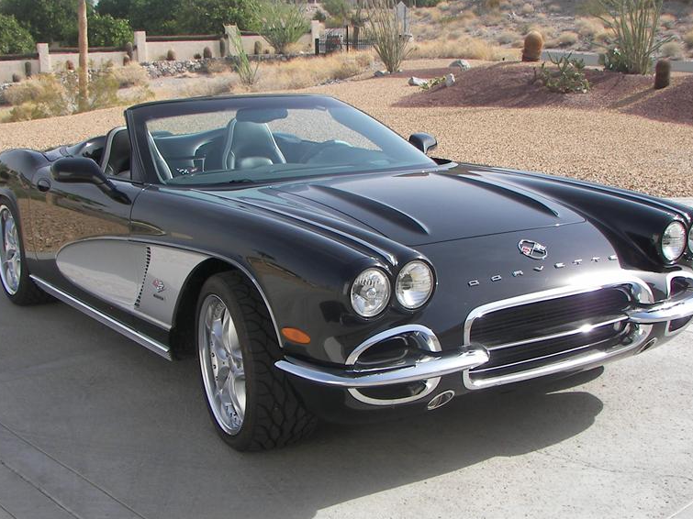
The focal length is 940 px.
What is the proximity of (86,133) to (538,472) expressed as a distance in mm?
13994

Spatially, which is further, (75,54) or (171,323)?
(75,54)

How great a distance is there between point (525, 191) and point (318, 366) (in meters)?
1.59

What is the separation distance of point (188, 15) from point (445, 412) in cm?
5144

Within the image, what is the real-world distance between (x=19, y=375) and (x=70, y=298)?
21.8 inches

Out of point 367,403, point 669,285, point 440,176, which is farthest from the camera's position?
point 440,176

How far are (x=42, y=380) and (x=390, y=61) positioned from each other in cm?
2346

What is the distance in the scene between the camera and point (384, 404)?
3.28 meters

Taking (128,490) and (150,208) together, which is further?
(150,208)

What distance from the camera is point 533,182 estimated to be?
4.61 m

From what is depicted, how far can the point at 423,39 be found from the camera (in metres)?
43.1

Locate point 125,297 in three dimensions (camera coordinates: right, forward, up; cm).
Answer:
(-105, 445, -18)

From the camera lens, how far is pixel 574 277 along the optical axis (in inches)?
144

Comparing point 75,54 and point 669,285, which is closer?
point 669,285

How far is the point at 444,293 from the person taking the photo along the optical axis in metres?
3.40

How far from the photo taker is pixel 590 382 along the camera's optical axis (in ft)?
14.6

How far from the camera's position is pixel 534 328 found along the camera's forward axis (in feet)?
11.6

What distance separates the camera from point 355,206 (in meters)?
3.98

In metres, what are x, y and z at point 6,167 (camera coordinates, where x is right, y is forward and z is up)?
(-2.17, 6.00, 0.59)

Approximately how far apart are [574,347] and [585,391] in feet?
2.65

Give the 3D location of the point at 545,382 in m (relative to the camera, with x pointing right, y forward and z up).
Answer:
(0.75, 3.60, -0.47)

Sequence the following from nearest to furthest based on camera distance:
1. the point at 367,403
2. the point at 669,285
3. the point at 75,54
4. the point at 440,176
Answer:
the point at 367,403 < the point at 669,285 < the point at 440,176 < the point at 75,54

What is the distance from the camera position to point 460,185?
4446 millimetres
